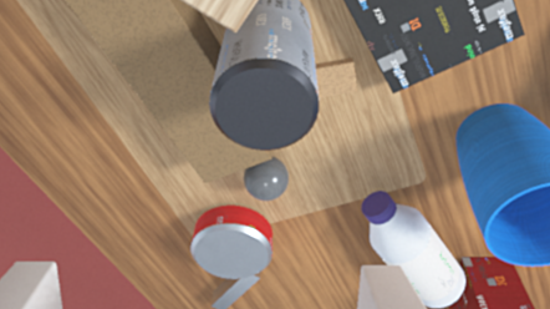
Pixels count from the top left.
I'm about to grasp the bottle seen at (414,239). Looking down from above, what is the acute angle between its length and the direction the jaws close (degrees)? 53
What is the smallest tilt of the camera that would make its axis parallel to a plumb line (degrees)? 39
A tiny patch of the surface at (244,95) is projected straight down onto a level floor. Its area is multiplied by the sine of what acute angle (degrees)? 90
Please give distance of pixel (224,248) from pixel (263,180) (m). 0.106
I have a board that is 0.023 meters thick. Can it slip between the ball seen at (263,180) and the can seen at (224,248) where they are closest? yes
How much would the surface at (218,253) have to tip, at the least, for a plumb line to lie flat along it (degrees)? 90
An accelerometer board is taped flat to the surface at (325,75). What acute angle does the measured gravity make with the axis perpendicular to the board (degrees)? 1
